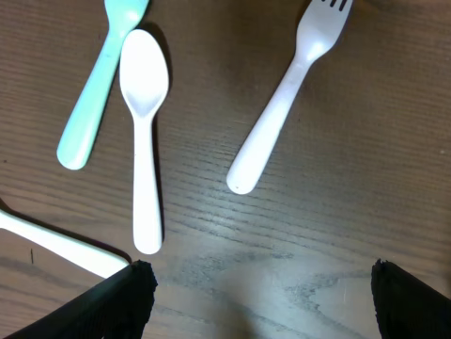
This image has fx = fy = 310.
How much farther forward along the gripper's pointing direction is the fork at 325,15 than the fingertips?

Approx. 13.8 centimetres.

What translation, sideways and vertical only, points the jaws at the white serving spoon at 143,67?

7.5 centimetres left / 4.5 centimetres up.

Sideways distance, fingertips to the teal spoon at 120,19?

8.7 centimetres left.

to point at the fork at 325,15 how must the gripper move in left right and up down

4.1 centimetres right / 7.5 centimetres up.

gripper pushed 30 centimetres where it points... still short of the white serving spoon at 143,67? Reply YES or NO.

NO.

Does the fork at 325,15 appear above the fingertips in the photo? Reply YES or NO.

YES.

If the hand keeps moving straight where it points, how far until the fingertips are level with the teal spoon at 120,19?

Approx. 14.2 centimetres.

